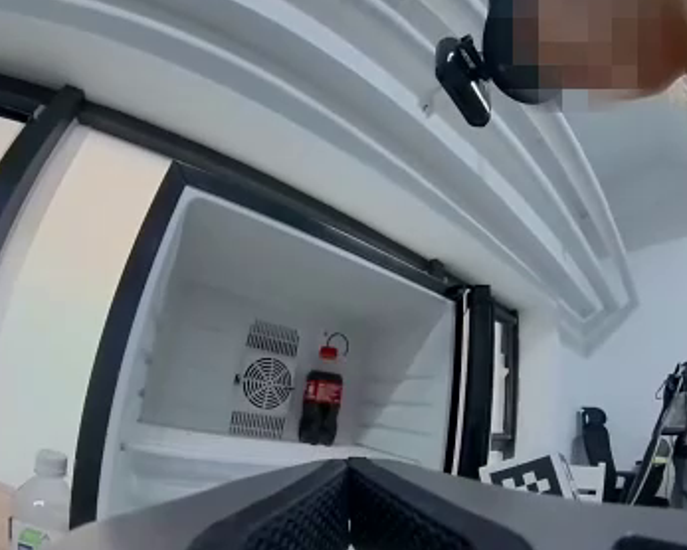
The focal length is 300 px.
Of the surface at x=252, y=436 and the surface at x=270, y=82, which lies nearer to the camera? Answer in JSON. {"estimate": "surface at x=252, y=436"}
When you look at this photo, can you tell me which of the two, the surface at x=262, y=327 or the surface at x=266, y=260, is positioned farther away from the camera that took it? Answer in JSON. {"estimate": "surface at x=262, y=327"}
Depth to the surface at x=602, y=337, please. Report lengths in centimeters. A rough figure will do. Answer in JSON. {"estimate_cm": 204}
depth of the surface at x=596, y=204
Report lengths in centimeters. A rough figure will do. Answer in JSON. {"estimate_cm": 115}
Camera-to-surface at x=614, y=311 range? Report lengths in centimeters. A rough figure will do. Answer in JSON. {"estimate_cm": 202}
